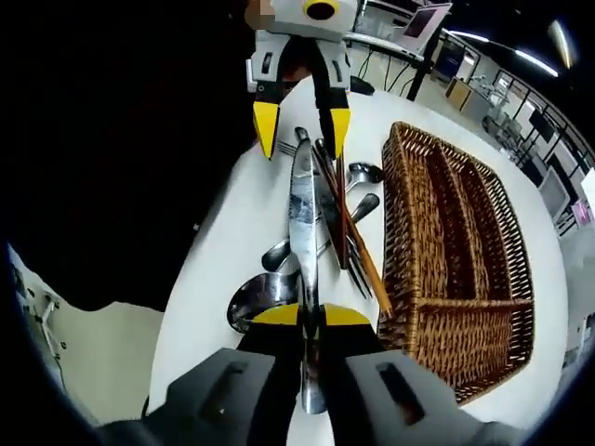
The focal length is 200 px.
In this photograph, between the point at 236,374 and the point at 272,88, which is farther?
the point at 272,88

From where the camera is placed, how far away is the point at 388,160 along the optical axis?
251 millimetres

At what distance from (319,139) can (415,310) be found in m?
0.231

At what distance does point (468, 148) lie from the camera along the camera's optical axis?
1.251 feet

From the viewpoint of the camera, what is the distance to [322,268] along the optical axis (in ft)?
0.587

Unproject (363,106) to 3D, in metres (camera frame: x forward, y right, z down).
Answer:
(0.375, 0.124, -0.247)

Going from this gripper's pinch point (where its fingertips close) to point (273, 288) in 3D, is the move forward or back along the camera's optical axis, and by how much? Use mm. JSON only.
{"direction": "forward", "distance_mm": 27}

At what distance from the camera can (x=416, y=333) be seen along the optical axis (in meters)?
0.103

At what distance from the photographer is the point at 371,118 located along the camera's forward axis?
34.7 cm

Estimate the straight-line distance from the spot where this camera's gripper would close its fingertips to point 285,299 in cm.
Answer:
3.9

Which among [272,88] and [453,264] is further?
[453,264]

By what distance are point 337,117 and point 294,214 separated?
0.315ft

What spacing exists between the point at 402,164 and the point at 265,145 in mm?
146

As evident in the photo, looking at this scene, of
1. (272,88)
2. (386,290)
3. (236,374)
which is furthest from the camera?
(386,290)

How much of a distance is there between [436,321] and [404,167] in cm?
16.7

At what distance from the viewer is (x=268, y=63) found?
0.430 ft

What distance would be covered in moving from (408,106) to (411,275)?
0.513m

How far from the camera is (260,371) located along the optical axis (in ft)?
0.168

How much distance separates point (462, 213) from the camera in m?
0.176

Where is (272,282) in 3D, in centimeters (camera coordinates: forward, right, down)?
(15.8, -3.0, 5.6)

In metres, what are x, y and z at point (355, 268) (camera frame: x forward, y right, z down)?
(0.174, 0.044, 0.047)

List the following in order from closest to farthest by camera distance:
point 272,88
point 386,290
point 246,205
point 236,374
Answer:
point 236,374 < point 272,88 < point 386,290 < point 246,205

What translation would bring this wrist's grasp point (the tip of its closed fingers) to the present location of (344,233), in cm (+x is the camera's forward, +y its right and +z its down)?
(4.7, 2.1, -4.0)

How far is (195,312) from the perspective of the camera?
0.143m

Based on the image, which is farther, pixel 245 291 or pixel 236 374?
pixel 245 291

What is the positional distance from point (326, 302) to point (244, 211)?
125 mm

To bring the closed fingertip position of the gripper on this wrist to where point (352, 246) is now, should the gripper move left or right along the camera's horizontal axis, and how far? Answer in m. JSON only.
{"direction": "right", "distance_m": 0.029}
